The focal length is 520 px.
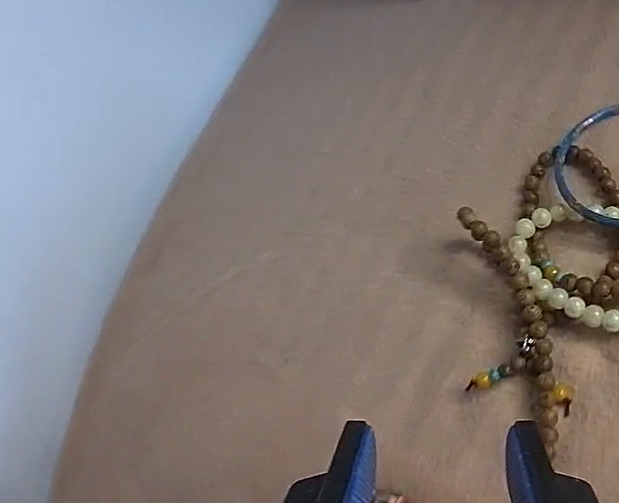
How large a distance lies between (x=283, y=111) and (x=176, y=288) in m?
0.147

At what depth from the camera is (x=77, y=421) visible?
1.367ft

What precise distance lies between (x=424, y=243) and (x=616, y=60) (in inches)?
5.13

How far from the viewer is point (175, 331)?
34.7 centimetres

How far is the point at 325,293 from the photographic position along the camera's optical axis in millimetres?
262

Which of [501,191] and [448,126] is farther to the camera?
[448,126]

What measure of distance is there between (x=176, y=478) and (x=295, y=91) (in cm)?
27.6

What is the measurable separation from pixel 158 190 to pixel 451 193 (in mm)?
302

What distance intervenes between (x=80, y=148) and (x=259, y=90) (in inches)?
6.28

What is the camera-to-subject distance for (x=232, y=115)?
0.428 metres

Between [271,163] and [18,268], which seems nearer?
[271,163]

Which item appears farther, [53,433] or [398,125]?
[53,433]

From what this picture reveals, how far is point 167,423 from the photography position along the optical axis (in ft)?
1.034

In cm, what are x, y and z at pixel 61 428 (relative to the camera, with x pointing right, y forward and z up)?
(-24.6, 43.4, -15.5)

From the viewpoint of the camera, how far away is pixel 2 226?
0.378 metres

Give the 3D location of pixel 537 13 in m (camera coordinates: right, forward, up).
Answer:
(0.120, 0.251, 0.139)

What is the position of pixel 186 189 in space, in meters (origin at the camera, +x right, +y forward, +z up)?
(-0.104, 0.424, 0.052)

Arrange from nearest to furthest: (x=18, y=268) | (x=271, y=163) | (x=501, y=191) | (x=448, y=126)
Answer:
(x=501, y=191)
(x=448, y=126)
(x=271, y=163)
(x=18, y=268)

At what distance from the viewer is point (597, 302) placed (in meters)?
0.163

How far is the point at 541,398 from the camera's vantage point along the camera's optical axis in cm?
16.1

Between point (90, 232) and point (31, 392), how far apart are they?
153 millimetres

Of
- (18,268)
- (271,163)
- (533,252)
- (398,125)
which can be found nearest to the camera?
(533,252)

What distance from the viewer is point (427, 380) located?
201mm
